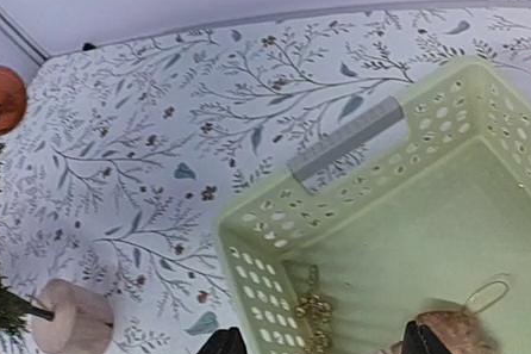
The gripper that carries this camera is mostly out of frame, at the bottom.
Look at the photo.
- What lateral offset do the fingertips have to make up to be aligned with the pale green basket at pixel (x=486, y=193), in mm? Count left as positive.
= -125
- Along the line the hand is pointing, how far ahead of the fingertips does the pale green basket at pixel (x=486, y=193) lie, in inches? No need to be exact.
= 7
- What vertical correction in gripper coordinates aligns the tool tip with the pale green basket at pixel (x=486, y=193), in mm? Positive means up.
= -67
